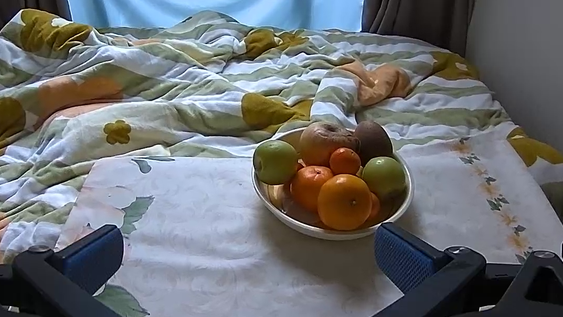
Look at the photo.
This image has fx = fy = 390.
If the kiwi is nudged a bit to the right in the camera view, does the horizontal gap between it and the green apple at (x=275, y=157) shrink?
no

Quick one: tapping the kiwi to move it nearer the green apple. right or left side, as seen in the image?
right

